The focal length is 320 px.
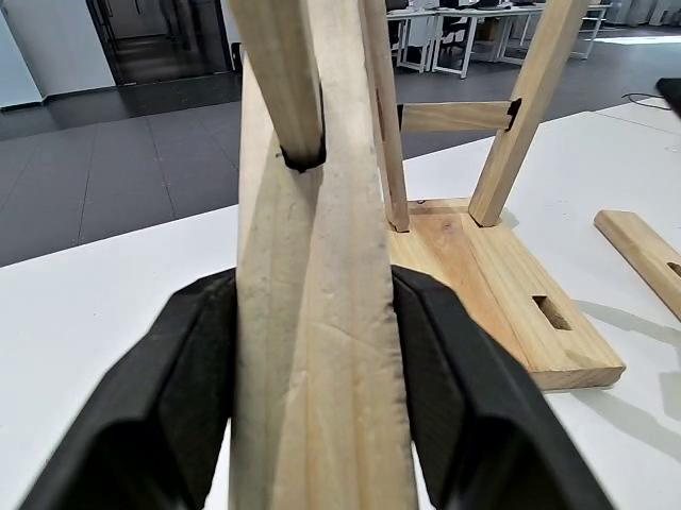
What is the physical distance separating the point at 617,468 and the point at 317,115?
26.7cm

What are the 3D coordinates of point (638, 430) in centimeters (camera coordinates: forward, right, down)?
(21.2, 20.0, 10.8)

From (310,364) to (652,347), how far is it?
0.328 meters

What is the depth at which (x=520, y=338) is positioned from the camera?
0.252 meters

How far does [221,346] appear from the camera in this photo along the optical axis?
73 mm

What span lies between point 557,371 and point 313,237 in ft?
0.760

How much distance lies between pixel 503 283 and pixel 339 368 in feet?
0.909

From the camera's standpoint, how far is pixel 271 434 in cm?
7.2

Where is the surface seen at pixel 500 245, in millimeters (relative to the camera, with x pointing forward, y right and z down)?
(351, 176, -26)

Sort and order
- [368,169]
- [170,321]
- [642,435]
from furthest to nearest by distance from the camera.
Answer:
1. [642,435]
2. [368,169]
3. [170,321]

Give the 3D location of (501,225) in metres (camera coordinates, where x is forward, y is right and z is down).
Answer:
(0.383, 0.193, -0.052)

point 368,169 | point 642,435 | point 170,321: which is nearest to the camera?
point 170,321

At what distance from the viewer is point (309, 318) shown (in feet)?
0.253

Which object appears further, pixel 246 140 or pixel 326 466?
pixel 246 140

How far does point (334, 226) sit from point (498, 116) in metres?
0.321

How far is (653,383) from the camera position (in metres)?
0.238

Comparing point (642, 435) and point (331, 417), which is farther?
point (642, 435)

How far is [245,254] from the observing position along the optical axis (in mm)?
84

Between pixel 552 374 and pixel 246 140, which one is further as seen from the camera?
pixel 552 374

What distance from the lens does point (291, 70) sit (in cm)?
6.3

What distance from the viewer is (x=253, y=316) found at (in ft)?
0.261

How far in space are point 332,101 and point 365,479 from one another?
0.321 feet

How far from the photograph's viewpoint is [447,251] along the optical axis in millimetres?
345
